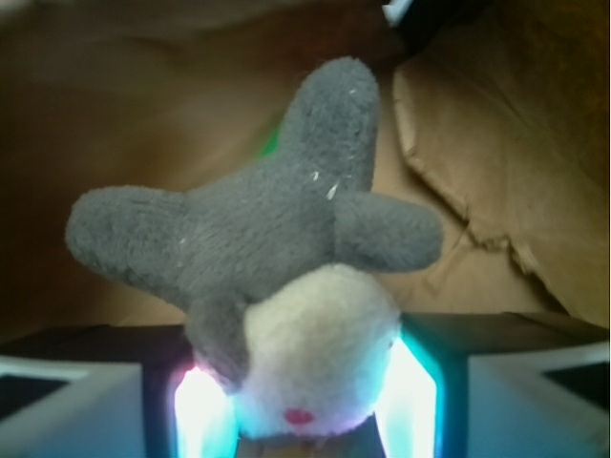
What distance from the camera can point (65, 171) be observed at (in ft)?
0.50

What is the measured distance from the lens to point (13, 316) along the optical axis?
0.437 ft

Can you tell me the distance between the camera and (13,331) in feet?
0.43

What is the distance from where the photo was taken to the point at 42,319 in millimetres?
131

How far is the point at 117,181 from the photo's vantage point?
14.6 centimetres

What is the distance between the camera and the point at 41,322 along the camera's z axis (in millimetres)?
130

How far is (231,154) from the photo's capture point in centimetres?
14.2

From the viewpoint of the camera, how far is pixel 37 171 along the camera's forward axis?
15.6 centimetres

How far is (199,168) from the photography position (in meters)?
0.14
